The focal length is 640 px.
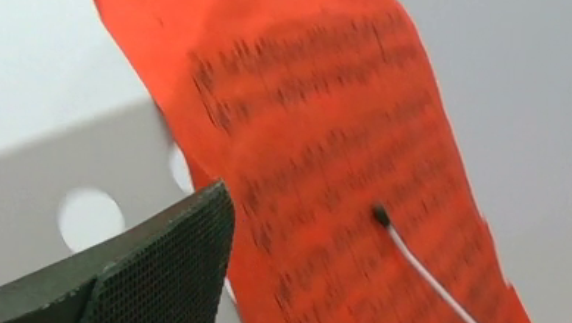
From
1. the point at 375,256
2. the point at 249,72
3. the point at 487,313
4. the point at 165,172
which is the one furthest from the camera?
the point at 487,313

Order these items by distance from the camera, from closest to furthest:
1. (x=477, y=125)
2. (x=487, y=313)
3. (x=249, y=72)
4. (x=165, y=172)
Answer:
(x=165, y=172), (x=249, y=72), (x=487, y=313), (x=477, y=125)

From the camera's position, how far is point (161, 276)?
11.5cm

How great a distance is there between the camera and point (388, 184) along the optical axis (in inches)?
12.51

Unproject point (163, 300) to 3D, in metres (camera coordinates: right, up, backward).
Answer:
(-0.020, -0.023, -0.116)

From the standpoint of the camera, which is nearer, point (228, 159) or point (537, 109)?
point (228, 159)

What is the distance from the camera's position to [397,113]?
1.108 ft

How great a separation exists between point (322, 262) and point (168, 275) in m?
0.157

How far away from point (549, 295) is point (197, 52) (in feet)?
2.541

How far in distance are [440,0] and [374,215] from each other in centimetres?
53.8

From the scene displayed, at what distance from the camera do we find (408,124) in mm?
342

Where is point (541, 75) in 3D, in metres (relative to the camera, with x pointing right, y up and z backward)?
(0.305, 0.102, -0.717)

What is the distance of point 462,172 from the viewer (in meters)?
0.382

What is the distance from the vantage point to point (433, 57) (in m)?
0.809

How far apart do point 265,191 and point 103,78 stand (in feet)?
1.788

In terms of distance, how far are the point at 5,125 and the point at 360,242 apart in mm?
506

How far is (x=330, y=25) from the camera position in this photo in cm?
30.7

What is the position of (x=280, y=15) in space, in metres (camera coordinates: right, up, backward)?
(-0.002, 0.064, -0.281)

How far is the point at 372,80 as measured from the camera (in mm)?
325

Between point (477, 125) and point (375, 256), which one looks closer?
point (375, 256)

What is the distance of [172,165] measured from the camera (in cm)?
22.4

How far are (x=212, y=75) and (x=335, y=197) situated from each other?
0.262ft
